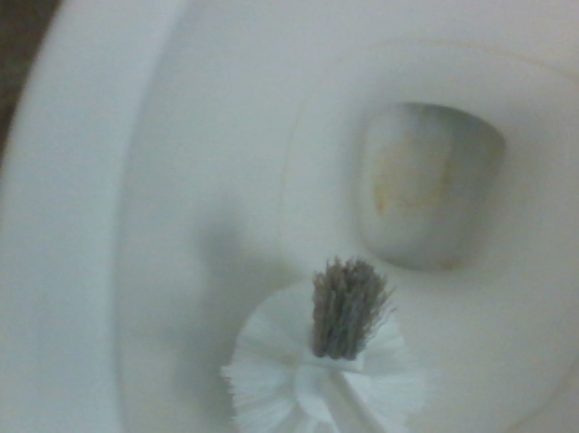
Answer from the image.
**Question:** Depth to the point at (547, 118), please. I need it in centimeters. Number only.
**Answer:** 59.2

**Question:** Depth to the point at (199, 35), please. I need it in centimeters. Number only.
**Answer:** 41.8

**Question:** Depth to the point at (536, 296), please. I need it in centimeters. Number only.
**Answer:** 57.0

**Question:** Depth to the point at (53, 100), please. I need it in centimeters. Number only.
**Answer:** 33.5

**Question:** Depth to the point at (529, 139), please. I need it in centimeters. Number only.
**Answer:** 61.0

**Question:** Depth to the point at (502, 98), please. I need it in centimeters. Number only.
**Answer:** 60.0

